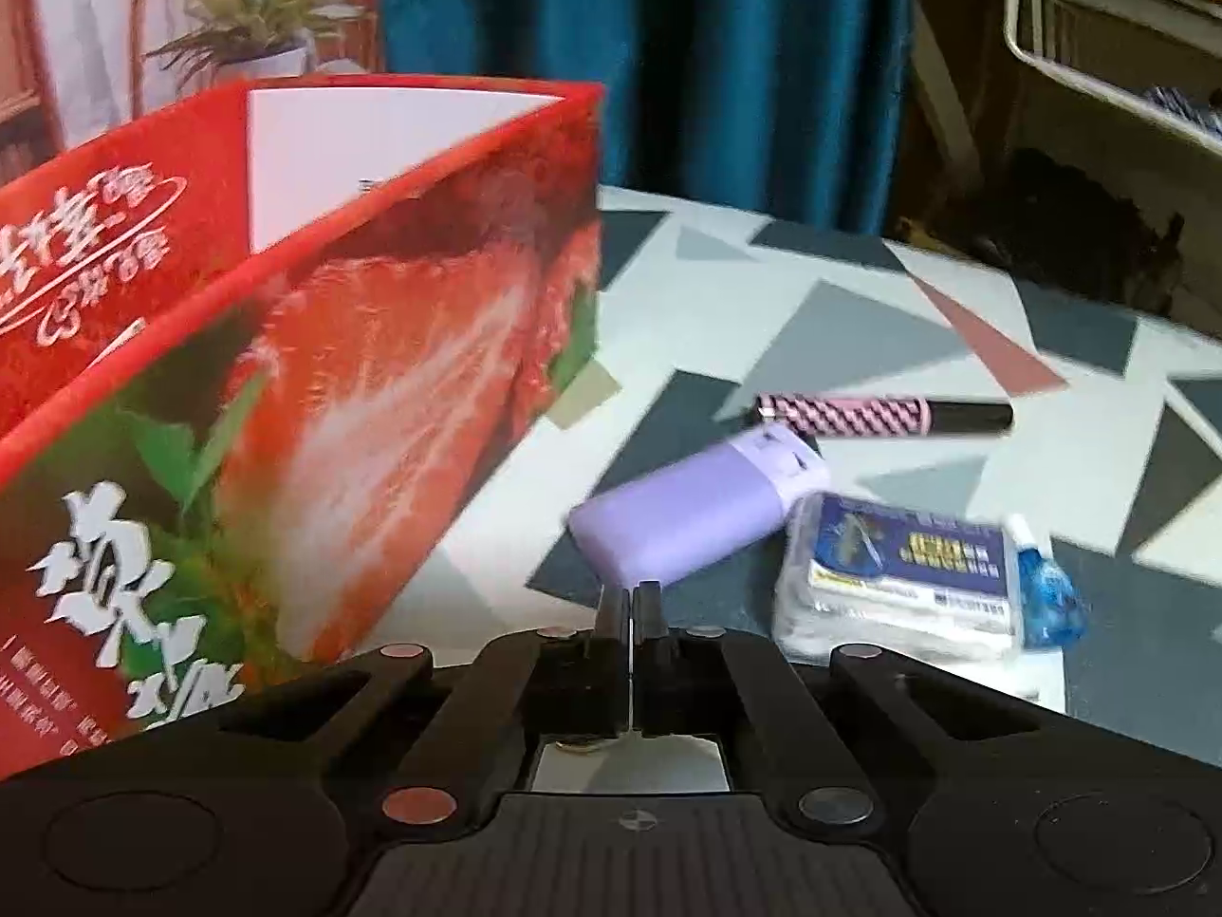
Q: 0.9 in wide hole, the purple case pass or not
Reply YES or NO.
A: NO
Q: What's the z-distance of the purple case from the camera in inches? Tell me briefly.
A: The distance between the lens and the purple case is 9.3 in.
